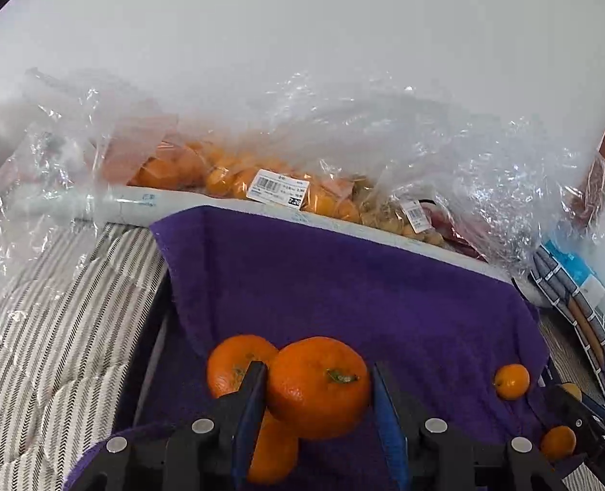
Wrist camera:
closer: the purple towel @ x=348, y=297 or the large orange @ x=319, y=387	large orange
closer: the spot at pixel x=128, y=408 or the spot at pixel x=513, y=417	spot at pixel x=128, y=408
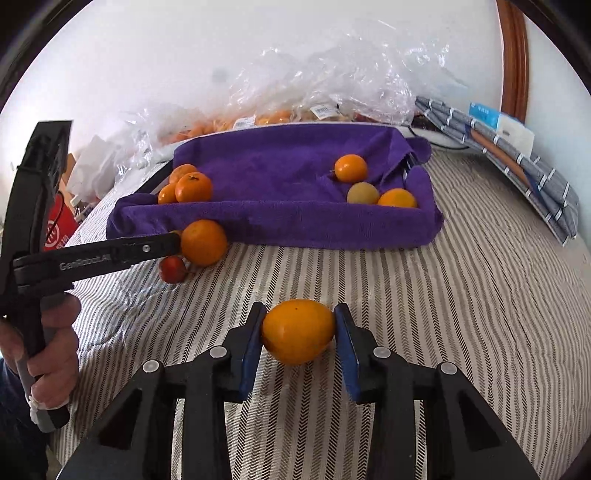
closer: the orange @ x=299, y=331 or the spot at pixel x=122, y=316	orange @ x=299, y=331
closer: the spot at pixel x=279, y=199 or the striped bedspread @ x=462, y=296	striped bedspread @ x=462, y=296
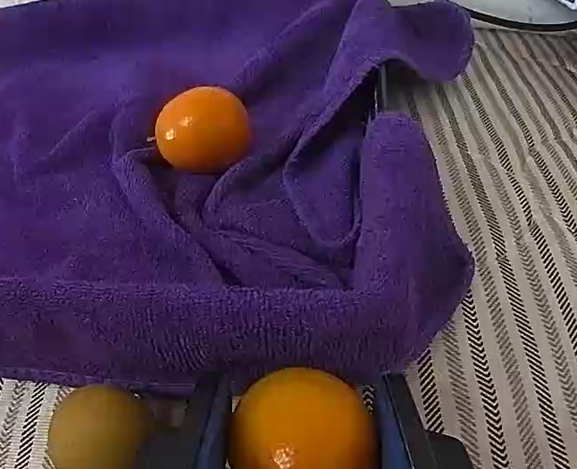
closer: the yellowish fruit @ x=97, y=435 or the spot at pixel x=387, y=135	yellowish fruit @ x=97, y=435
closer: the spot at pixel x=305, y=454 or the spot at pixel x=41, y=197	spot at pixel x=305, y=454
